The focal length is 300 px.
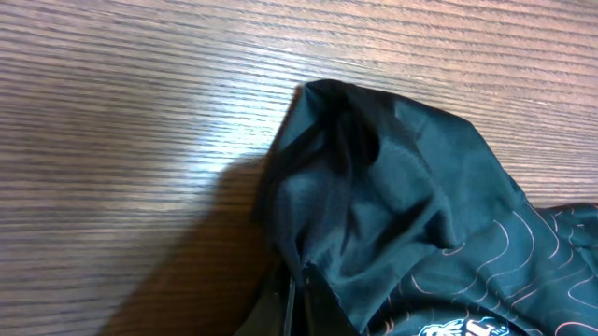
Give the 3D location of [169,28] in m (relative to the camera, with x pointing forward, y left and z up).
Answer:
(0.134, 0.058, 0.062)

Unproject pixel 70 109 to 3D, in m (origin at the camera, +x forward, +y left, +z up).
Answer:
(0.123, 0.094, 0.024)

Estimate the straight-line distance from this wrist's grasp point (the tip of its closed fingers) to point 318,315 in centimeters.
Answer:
3.5

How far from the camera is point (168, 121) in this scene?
135 mm

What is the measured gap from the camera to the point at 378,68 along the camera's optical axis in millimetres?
172

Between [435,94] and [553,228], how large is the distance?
0.146 metres

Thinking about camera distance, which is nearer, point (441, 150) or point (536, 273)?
point (441, 150)

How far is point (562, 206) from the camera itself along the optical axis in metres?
0.232

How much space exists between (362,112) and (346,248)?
71 mm

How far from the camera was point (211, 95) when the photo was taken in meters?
0.141

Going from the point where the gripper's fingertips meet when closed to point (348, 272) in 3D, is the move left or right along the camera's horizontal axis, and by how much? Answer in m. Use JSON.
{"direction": "right", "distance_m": 0.027}

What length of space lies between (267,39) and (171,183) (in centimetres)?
8.3

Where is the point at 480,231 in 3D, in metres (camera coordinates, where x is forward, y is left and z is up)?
(0.203, -0.122, -0.043)

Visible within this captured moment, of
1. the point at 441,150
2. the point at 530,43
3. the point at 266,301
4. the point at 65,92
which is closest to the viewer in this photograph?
the point at 266,301

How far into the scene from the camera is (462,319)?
0.649 feet

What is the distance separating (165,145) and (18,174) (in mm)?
55

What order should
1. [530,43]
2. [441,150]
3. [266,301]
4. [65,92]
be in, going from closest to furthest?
[266,301] → [65,92] → [441,150] → [530,43]

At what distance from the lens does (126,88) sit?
0.424 feet

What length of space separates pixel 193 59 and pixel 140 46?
2.2 centimetres

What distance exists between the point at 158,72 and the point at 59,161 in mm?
54

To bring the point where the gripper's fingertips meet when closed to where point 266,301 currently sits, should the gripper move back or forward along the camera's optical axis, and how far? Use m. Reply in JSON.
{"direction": "back", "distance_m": 0.029}

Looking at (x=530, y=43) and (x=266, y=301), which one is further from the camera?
(x=530, y=43)

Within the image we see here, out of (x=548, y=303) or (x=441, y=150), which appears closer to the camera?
(x=441, y=150)

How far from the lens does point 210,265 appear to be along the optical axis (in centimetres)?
14.4

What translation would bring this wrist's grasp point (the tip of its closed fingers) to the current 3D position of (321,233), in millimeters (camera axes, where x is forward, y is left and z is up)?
(56, -12, 1)

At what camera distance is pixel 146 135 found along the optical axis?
0.435ft

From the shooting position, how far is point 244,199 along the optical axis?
14.8 centimetres
